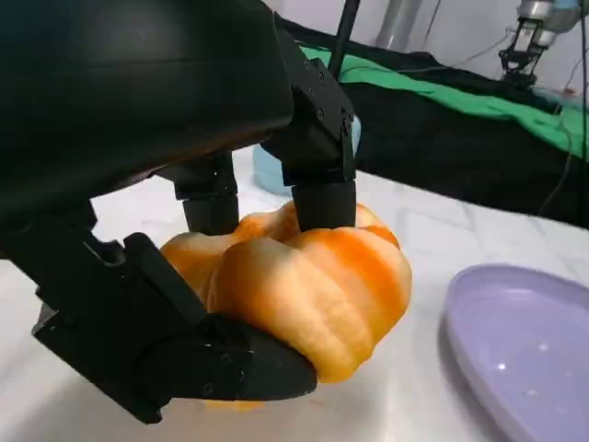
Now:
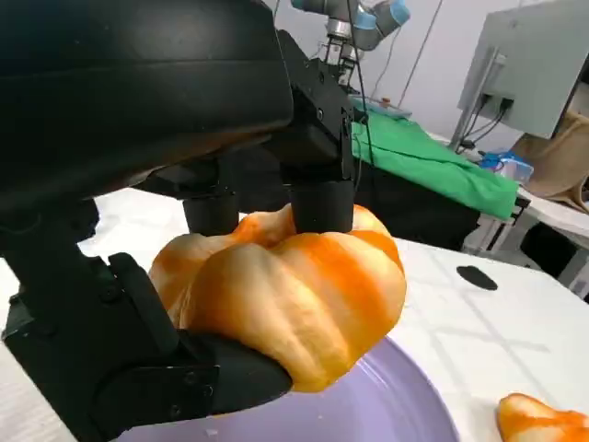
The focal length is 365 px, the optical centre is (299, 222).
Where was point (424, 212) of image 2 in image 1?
out of view
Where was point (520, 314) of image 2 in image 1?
out of view
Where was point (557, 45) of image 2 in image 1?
out of view
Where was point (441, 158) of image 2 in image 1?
out of view
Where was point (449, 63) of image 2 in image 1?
out of view
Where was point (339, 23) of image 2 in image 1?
[535, 4]
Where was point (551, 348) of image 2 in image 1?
out of view
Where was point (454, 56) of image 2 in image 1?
out of view
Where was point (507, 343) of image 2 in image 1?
out of view
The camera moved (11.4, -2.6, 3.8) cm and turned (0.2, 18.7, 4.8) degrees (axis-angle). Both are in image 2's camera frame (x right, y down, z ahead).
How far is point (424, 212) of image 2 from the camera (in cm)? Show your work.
Match in image 1: out of view, so can't triangulate
Depth by eye ~ 73.7 cm
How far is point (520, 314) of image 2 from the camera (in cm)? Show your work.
Match in image 1: out of view, so can't triangulate
Depth by eye ~ 45.1 cm
